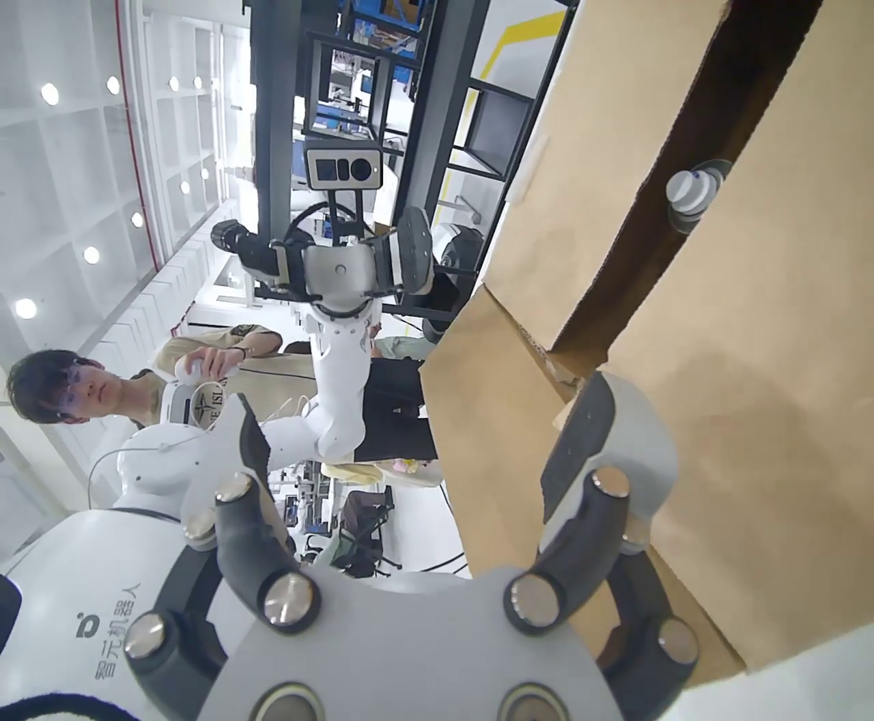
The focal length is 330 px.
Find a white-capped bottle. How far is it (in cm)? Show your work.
Pixel: (689, 190)
Endpoints: (670, 221), (711, 160)
Size in pixels = √((711 − 670)² + (221 − 160)²) = 73 px
True size ≈ 3.7 cm
Distance from the camera = focal length × true size ÷ size in pixels = 330 × 3.7 ÷ 73 = 16.7 cm
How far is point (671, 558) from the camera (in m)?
0.13
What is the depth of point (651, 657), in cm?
5.7
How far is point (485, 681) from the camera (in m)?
0.05
